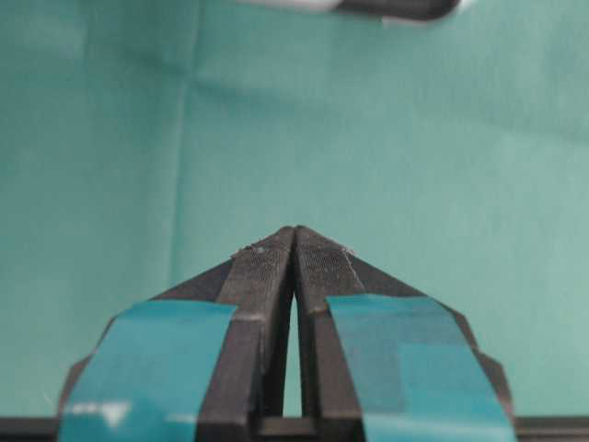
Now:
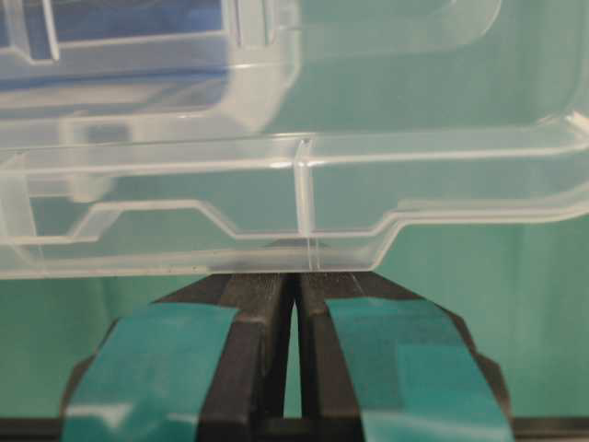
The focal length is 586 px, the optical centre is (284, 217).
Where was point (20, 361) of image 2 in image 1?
[50, 261]
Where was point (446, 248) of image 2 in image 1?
[587, 219]
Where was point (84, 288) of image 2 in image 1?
[146, 187]
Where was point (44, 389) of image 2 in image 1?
[70, 301]
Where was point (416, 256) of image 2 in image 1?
[549, 222]
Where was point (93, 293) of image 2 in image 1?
[156, 195]
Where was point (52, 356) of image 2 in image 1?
[89, 263]
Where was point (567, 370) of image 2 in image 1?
out of view
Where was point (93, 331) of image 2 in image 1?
[145, 241]
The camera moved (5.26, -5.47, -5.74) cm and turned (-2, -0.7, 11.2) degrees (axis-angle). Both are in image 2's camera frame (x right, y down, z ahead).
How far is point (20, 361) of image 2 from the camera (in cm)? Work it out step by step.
Same point in image 1: (50, 261)
Lens distortion: small
With the camera's turn undone = (50, 261) rotated by (2, 0.7, -11.2) degrees = (70, 284)
Parallax in y = 284 - 361 = -77 px
Pixels from centre = 284 - 217 = 67 px
Depth = (focal length * move down - pixels from centre * move ahead) / parallax = (586 * (-5.47) - 67 * (-5.74)) / (-77) = (-3205.42 - (-384.58)) / (-77) = -2820.84 / (-77) = 36.6 cm
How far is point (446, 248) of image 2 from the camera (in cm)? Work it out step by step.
Same point in image 1: (587, 219)
Lens distortion: small
With the camera's turn undone = (587, 219) rotated by (2, 0.7, -11.2) degrees = (589, 138)
Parallax in x = 589 - 446 = 143 px
Pixels from centre = 589 - 284 = 305 px
Depth = (focal length * move right - pixels from centre * move ahead) / parallax = (586 * 5.26 - 305 * (-5.74)) / 143 = (3082.36 - (-1750.7)) / 143 = 4833.06 / 143 = 33.8 cm
